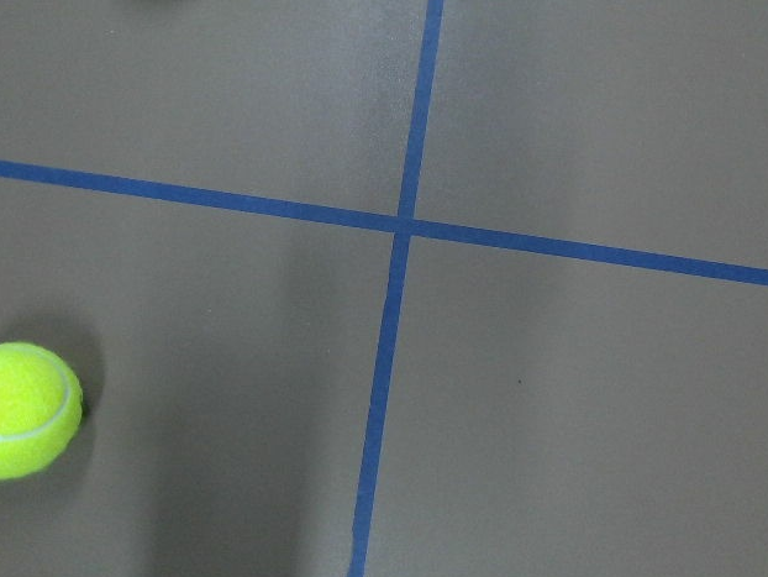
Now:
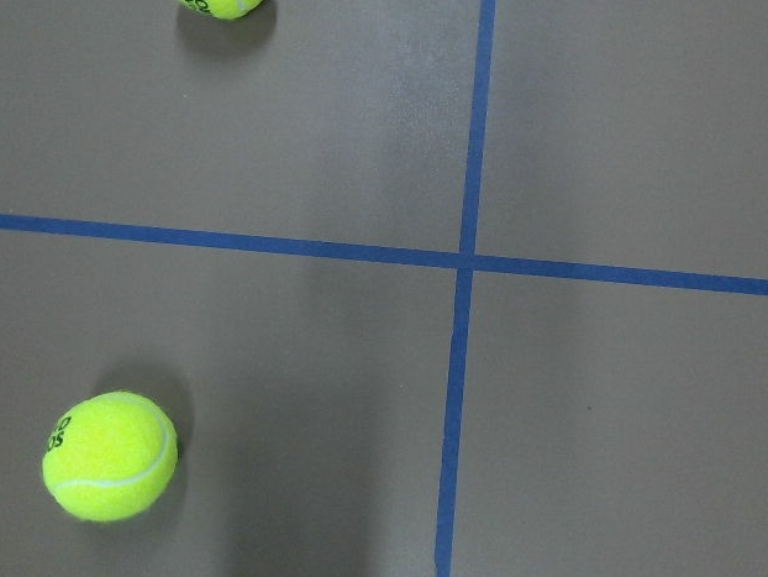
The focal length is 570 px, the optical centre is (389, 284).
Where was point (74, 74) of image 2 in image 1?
out of view
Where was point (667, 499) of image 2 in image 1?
[592, 477]
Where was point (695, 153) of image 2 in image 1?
[642, 129]
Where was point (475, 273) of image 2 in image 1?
[413, 238]
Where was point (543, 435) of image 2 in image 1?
[472, 408]
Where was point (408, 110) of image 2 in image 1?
[352, 64]
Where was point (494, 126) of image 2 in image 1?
[441, 87]
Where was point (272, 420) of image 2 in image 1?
[189, 382]
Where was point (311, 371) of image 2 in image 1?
[234, 332]
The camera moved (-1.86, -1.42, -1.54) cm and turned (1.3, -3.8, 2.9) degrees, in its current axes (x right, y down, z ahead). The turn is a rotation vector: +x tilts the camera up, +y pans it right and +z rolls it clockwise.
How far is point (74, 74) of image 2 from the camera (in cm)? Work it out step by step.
In image 1: out of view, so can't triangulate
Estimated depth ≈ 39.3 cm
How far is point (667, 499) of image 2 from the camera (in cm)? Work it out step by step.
In image 1: (592, 477)
Lens distortion: small
With the camera's turn undone = (592, 477) rotated by (-1.3, 3.8, -2.9) degrees = (648, 485)
Parallax in x = 648 - 667 = -19 px
Pixels from centre = 648 - 389 = 259 px
Depth = (focal length × move right - pixels from centre × move ahead) / parallax = (570 × (-1.86) - 259 × (-1.54)) / (-19) = (-1060.2 - (-398.86)) / (-19) = -661.34 / (-19) = 34.8 cm
